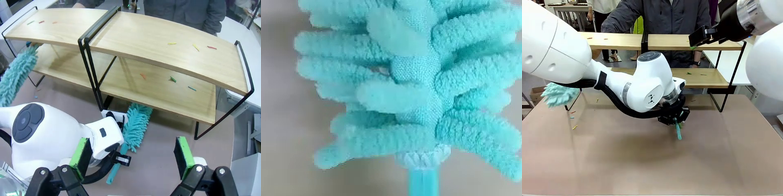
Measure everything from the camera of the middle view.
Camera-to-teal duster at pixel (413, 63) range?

9.9 cm

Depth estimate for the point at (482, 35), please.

10.1 cm

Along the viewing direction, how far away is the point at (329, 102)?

18.0 cm

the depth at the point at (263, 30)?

16.7 cm

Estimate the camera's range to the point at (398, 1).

9.8 cm

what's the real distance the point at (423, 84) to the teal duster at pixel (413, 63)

0.6 cm

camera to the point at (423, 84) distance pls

10.0 cm

